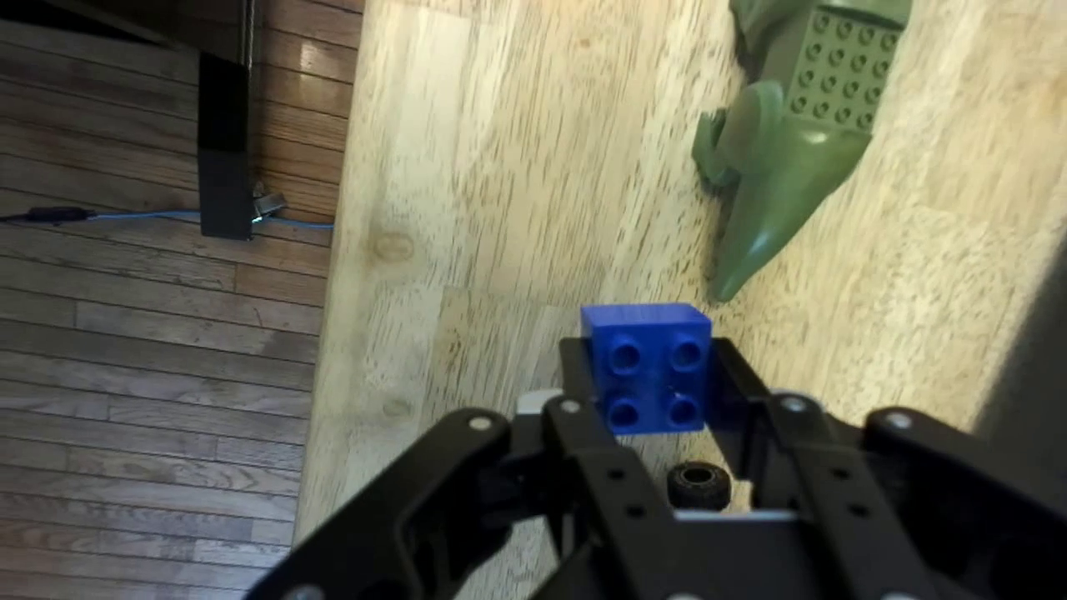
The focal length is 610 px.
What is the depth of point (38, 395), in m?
1.139
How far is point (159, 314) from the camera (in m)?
1.129
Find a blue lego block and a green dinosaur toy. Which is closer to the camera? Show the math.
Blue lego block: pixel (650, 367), depth: about 16.0 cm
Green dinosaur toy: pixel (792, 176), depth: about 20.6 cm
Compare the depths: 16.0 < 20.6
Closer to the camera: blue lego block
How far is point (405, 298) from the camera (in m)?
0.250
